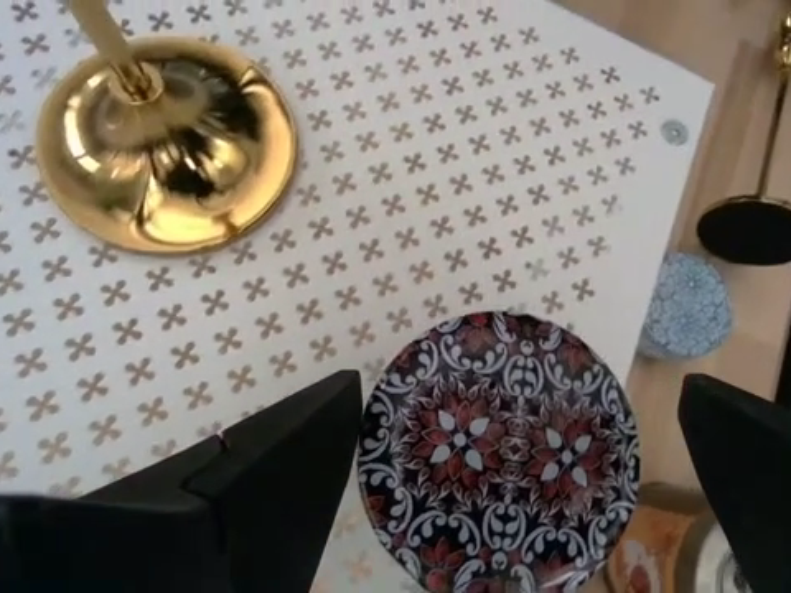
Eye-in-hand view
Horizontally, the gold candle stick holder near 165,130 is offset from the gripper to the left.
The gripper's remaining advance to be level with the gold candle stick holder near 165,130 is 2 inches.
